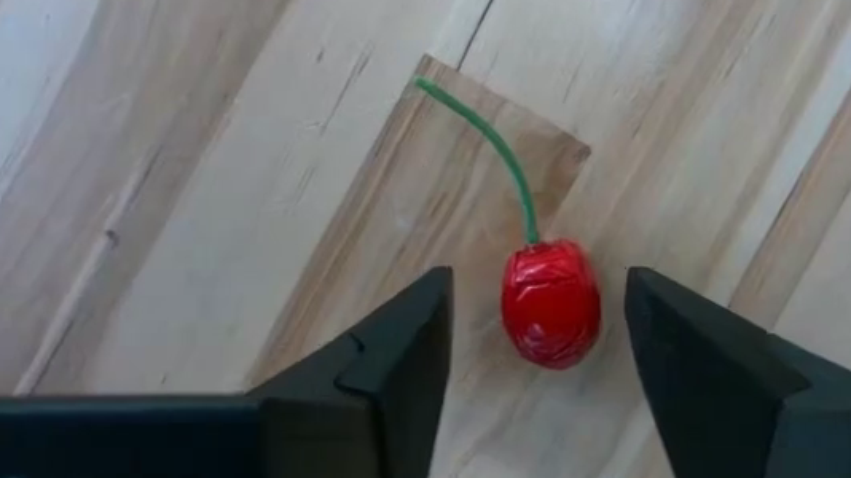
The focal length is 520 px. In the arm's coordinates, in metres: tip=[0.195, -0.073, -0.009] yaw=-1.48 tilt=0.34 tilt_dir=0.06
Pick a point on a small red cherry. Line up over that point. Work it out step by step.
Small red cherry: at (550, 303)
Spot straight below the gripper: (550, 294)
Error right in the image ≈ -0.001 m
Error up in the image ≈ -0.001 m
Image right, in the arm's axes = (cos(yaw), sin(yaw)) = (cos(-1.48), sin(-1.48)) = (0.091, -0.996)
Image up, in the arm's axes = (-sin(yaw), cos(yaw)) = (0.996, 0.091)
Move = error right · image right + error up · image up = -0.001 · (0.091, -0.996) + (-0.001) · (0.996, 0.091) = (-0.001, 0.001) m
New position = tip + move = (0.195, -0.073) + (-0.001, 0.001) = (0.194, -0.072) m
Distance to move = √((-0.001)² + 0.001²) = 0.001 m
Already lined up (within 0.02 m)? 0.001 < 0.02, so yes
